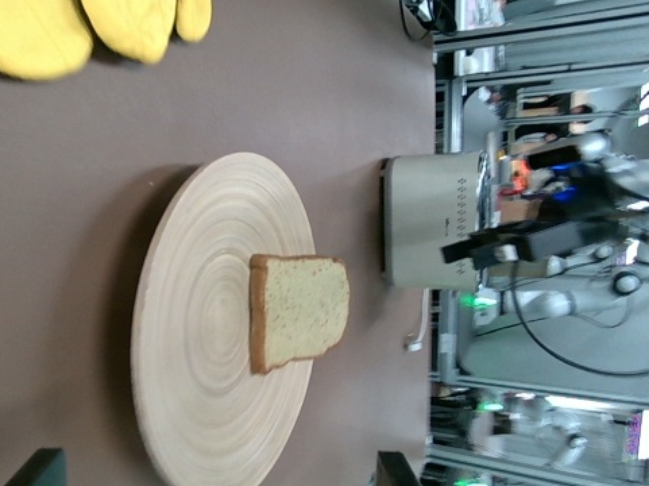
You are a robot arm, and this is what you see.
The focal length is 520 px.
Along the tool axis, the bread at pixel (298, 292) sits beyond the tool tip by 35.4 cm.
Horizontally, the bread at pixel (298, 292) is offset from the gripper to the right.
